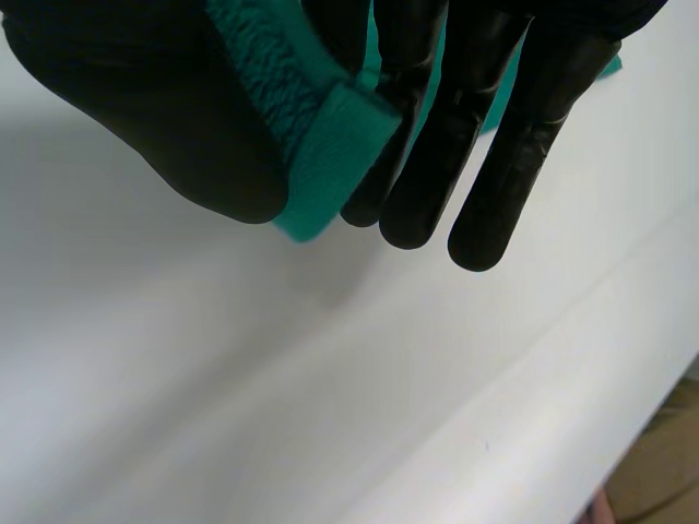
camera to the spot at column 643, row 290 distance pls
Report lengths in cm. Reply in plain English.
From the lens, the spot at column 643, row 290 is about 33.3cm away.

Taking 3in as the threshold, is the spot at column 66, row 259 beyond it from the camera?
yes

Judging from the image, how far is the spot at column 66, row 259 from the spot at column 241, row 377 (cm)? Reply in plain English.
The straight-line distance between the spot at column 66, row 259 and the spot at column 241, row 377 is 7.4cm.

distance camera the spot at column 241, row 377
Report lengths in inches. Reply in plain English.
Looking through the camera, the spot at column 241, row 377 is about 6.5in away.

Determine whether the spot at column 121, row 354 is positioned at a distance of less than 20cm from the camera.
yes

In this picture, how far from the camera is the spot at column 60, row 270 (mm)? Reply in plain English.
The spot at column 60, row 270 has a depth from the camera of 139mm.

